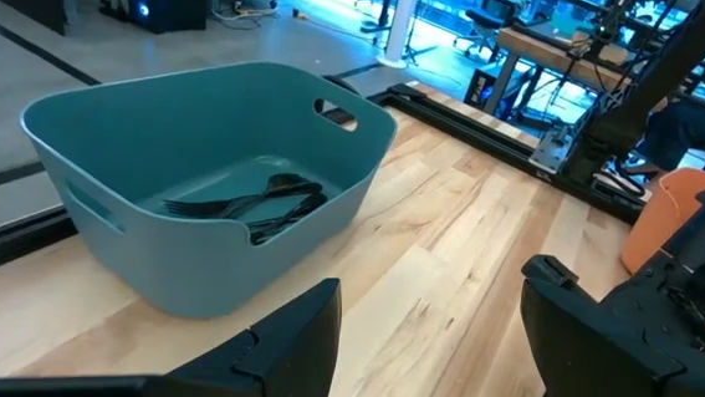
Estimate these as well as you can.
1. how much do i slide the jaws over and up or down so they're lined up on the rounded teal plastic bin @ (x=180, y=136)
Say it as you would aloud.
Twenty-two centimetres to the left, one centimetre up.
2. Give the depth of the rounded teal plastic bin relative to the camera. Say it as you would aloud.
Thirty-nine centimetres.
